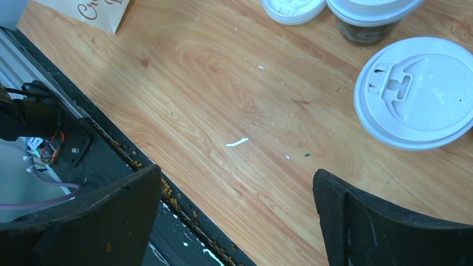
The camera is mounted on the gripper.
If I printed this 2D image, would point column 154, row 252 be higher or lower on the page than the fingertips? lower
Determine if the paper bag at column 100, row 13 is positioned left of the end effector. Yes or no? yes
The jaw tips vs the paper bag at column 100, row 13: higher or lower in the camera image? lower
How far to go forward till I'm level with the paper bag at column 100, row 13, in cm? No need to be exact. ~33 centimetres
